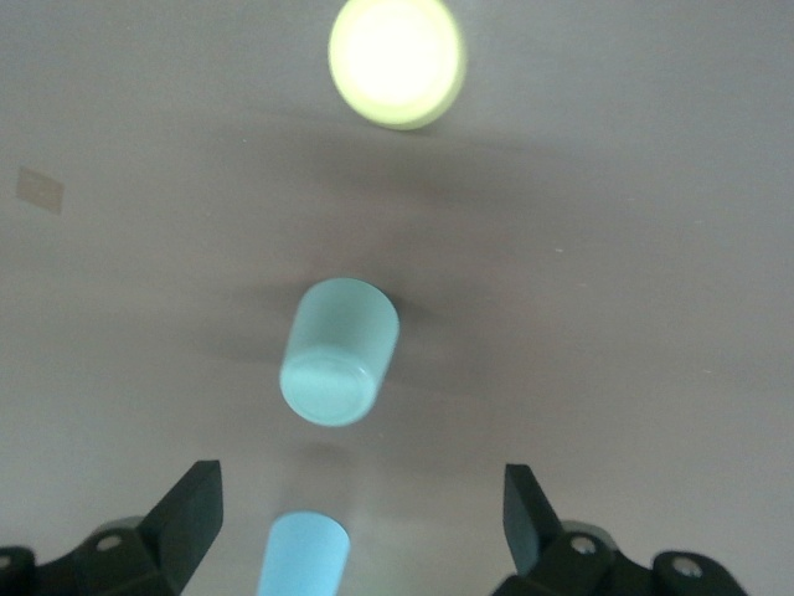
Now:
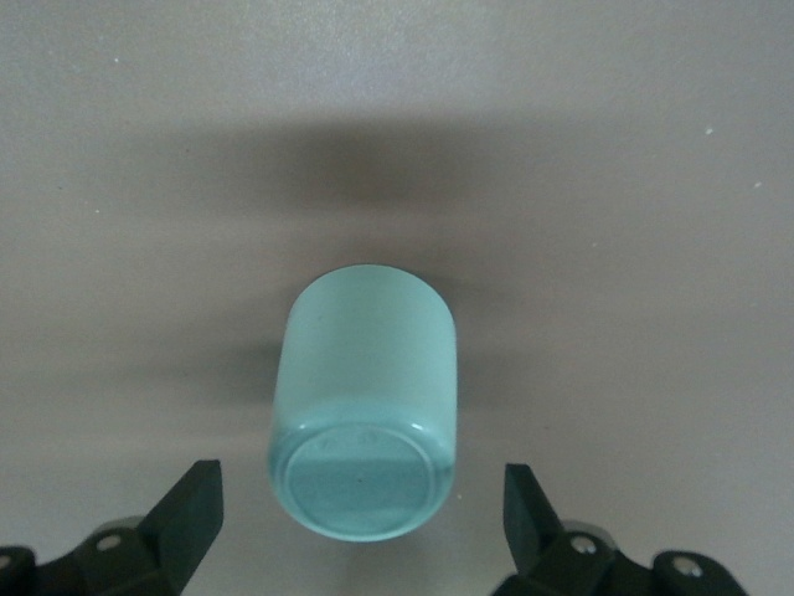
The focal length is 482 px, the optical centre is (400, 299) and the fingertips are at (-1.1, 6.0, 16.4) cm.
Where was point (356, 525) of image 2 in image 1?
[316, 413]
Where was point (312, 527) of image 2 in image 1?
[295, 409]
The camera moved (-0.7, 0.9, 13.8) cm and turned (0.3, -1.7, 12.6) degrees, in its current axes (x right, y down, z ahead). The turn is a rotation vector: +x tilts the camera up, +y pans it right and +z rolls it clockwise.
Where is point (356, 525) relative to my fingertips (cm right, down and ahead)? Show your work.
In image 1: (316, 413)
Lens distortion: small
Without the rotation = (316, 413) rotated by (-0.3, 1.7, -12.6) degrees = (357, 429)
Parallax in y = 429 - 525 = -96 px
Pixels from centre = 429 - 299 = 130 px
Depth = (focal length * move down - pixels from centre * move ahead) / parallax = (482 * 0.9 - 130 * 13.8) / (-96) = (433.8 - 1794) / (-96) = -1360.2 / (-96) = 14.2 cm
Right of the camera = (x - centre x) * depth / focal length = (356 - 400) * 14.2 / 482 = -1.3 cm
Down from the camera = (y - centre y) * depth / focal length = (525 - 299) * 14.2 / 482 = 6.7 cm
Offset = (right, down, depth) - fingertips = (-1.3, 6.7, 14.2) - (-1.1, 6.0, 16.4) = (-0.2, 0.7, -2.2) cm
Between the fingers? yes
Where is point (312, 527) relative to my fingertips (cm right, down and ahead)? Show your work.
In image 1: (295, 409)
Lens distortion: small
Without the rotation = (295, 409) rotated by (-0.3, 1.7, -12.6) degrees = (336, 430)
Parallax in y = 430 - 527 = -97 px
Pixels from centre = 430 - 299 = 131 px
Depth = (focal length * move down - pixels from centre * move ahead) / parallax = (482 * 0.9 - 131 * 13.8) / (-97) = (433.8 - 1807.8) / (-97) = -1374 / (-97) = 14.2 cm
Right of the camera = (x - centre x) * depth / focal length = (312 - 400) * 14.2 / 482 = -2.6 cm
Down from the camera = (y - centre y) * depth / focal length = (527 - 299) * 14.2 / 482 = 6.7 cm
Offset = (right, down, depth) - fingertips = (-2.6, 6.7, 14.2) - (-1.1, 6.0, 16.4) = (-1.5, 0.7, -2.2) cm
Between the fingers? yes
